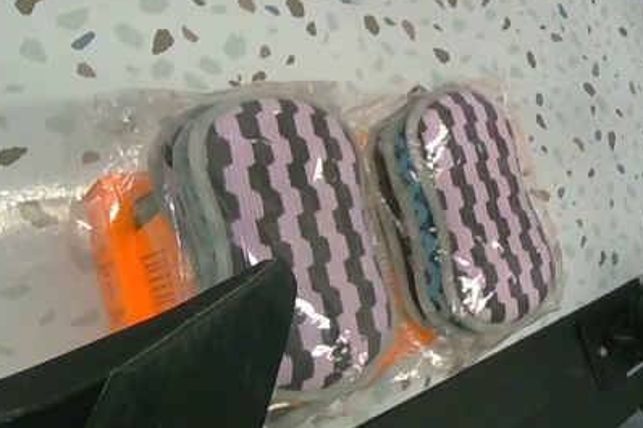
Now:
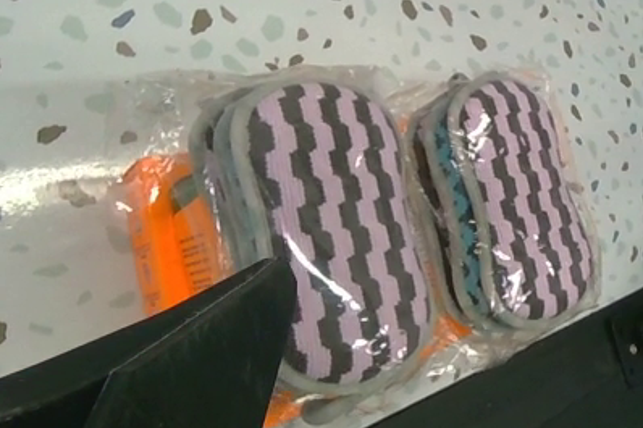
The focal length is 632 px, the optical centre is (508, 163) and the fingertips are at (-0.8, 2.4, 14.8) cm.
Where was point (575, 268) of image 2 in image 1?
[536, 272]
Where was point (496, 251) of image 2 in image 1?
[457, 257]
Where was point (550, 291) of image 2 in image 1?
[511, 295]
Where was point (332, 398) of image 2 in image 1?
[295, 405]
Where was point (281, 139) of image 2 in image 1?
[239, 154]
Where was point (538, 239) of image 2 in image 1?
[498, 245]
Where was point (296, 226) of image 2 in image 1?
[255, 238]
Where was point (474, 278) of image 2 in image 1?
[436, 285]
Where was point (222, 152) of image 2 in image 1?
[181, 168]
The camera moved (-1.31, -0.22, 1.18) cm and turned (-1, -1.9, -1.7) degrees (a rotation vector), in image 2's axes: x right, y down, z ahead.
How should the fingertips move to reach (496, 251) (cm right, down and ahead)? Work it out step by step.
Match in image 1: (457, 257)
Lens distortion: small, but the point shifts too little to triangulate reliably
Depth ≈ 36.3 cm
Right of the camera = (x - centre x) * depth / focal length = (496 - 508) * 36.3 / 632 = -0.7 cm
Down from the camera = (y - centre y) * depth / focal length = (251 - 163) * 36.3 / 632 = 5.1 cm
From the fingertips = (right, down, depth) - fingertips = (-0.7, 5.1, 36.3) - (-0.8, 2.4, 14.8) = (0.1, 2.7, 21.5) cm
Would closing now pinch that exact spot? no
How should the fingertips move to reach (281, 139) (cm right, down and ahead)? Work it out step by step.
Match in image 1: (239, 154)
Lens distortion: small, but the point shifts too little to triangulate reliably
Depth ≈ 28.0 cm
Right of the camera = (x - centre x) * depth / focal length = (281 - 508) * 28.0 / 632 = -10.1 cm
Down from the camera = (y - centre y) * depth / focal length = (139 - 163) * 28.0 / 632 = -1.1 cm
From the fingertips = (right, down, depth) - fingertips = (-10.1, -1.1, 28.0) - (-0.8, 2.4, 14.8) = (-9.3, -3.5, 13.2) cm
Would closing now pinch that exact spot? no
